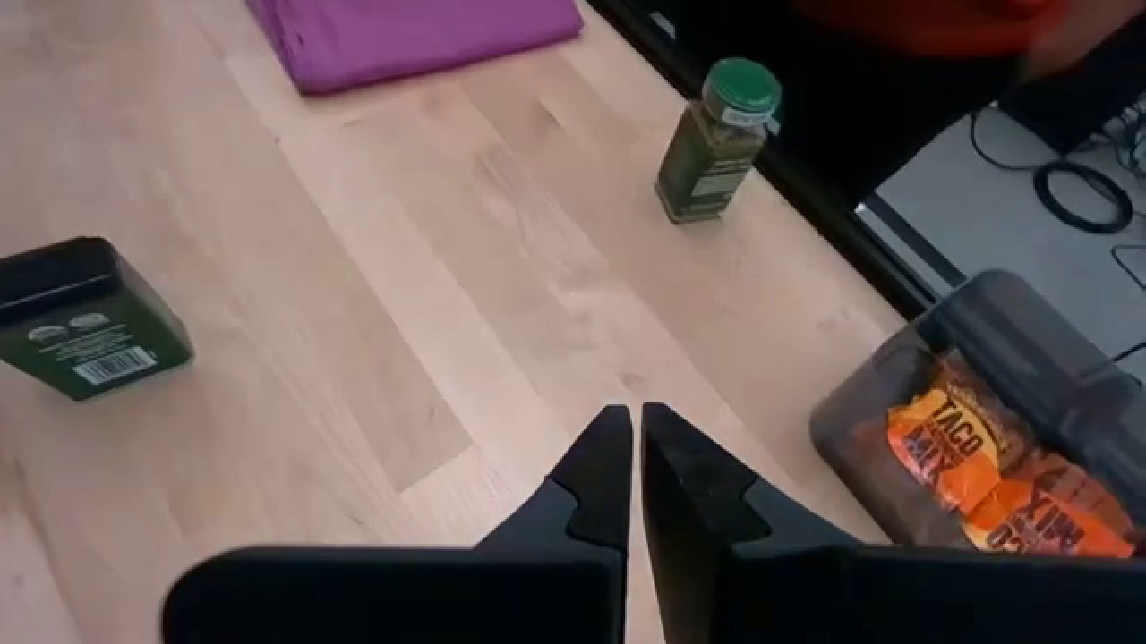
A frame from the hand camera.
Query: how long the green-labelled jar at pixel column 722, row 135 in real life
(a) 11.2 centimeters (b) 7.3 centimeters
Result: a
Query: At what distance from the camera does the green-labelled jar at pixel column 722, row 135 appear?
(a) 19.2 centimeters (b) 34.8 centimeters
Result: b
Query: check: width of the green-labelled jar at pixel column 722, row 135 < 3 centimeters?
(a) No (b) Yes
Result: a
